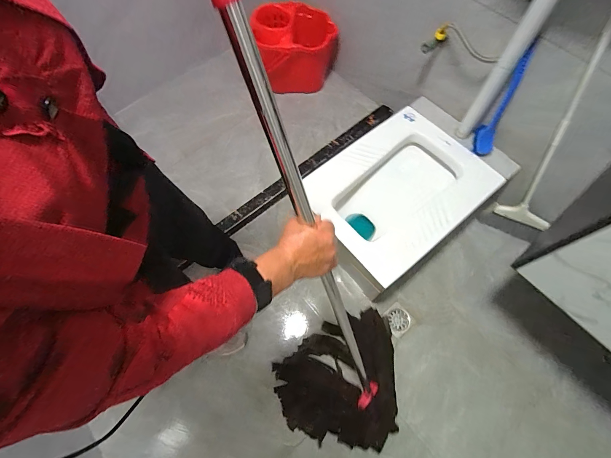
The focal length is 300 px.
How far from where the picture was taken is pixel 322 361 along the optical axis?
41.23 inches

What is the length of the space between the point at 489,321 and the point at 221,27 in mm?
1742

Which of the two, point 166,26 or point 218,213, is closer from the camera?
point 218,213

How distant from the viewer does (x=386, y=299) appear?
44.79 inches

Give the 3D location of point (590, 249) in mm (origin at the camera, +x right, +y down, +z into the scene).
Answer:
(517, 38, 548)

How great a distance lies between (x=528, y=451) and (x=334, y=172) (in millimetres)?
1087

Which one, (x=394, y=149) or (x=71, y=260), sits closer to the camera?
(x=71, y=260)

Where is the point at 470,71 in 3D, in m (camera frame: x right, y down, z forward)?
(0.558, -0.535, 1.027)

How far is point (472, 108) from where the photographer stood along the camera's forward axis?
1.115 meters

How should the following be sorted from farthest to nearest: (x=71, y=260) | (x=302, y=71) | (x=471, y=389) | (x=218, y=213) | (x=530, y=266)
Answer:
(x=302, y=71) > (x=218, y=213) > (x=471, y=389) > (x=530, y=266) > (x=71, y=260)

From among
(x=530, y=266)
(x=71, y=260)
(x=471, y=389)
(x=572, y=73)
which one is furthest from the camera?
(x=471, y=389)

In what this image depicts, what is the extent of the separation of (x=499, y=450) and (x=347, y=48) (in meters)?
1.659

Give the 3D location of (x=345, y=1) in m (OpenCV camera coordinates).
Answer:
(0.169, -0.965, 1.283)

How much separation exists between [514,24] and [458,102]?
0.322 meters

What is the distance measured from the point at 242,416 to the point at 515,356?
95.7 centimetres

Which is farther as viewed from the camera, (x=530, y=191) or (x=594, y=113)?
(x=530, y=191)

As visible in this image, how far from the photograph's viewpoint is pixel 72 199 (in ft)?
0.690

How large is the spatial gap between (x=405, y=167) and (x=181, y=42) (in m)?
1.288

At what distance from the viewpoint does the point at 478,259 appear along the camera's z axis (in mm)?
1155

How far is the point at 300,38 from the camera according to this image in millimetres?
1336

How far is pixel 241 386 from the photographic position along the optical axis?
1034 millimetres

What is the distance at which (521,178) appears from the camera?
113.9 cm

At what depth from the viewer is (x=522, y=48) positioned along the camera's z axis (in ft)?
2.828
